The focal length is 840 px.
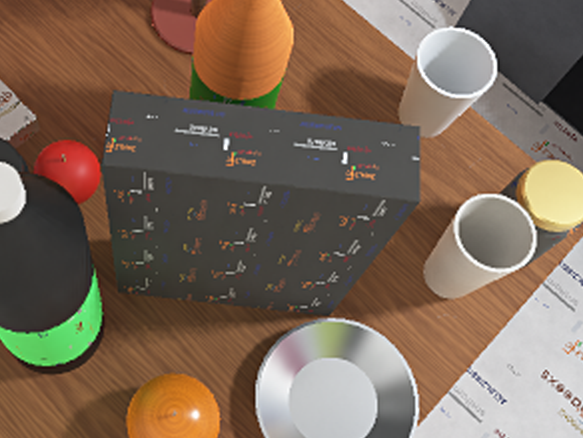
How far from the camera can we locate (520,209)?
70.9 cm

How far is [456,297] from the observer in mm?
786

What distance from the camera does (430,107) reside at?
786mm

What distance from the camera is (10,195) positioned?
440 millimetres

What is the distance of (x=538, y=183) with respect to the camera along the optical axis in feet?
2.368

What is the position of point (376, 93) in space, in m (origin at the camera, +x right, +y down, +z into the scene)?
(0.085, -0.127, 0.862)

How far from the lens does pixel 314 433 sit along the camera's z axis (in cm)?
72.6

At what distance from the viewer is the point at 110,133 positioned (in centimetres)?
49.9

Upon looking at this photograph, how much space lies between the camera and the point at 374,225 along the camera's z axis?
1.818 ft

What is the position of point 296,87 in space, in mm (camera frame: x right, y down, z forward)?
(4, -132, 850)

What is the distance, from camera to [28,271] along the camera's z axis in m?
0.484
